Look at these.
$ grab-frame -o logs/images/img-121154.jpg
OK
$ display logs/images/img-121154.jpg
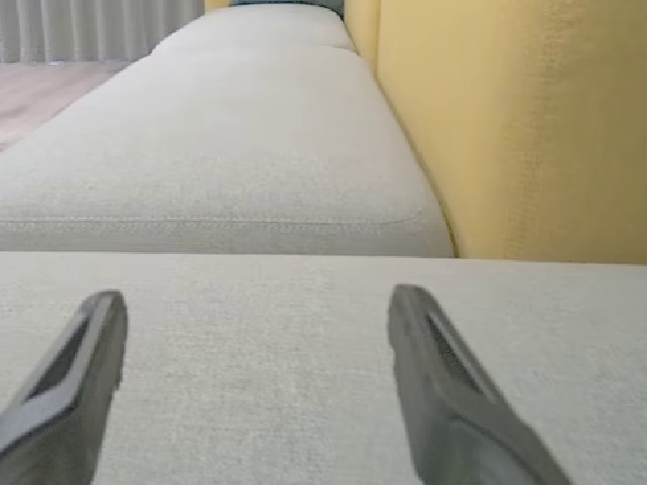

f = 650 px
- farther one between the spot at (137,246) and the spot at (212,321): The spot at (137,246).
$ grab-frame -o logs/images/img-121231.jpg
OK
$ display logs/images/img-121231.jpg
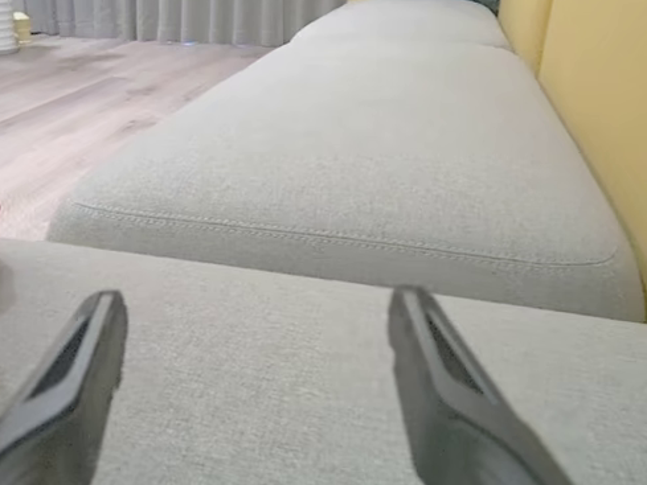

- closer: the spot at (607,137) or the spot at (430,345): The spot at (430,345).
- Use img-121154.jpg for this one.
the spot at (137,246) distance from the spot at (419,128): 474 mm.
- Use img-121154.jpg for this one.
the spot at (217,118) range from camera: 838 mm.
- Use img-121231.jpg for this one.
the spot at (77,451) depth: 81 mm.
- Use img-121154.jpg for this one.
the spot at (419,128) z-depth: 942 mm.
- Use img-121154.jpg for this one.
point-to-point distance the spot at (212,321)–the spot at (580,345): 197 mm.
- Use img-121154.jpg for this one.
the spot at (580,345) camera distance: 358 mm.
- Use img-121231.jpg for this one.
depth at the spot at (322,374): 302 mm.
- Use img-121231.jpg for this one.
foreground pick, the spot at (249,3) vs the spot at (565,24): The spot at (565,24).
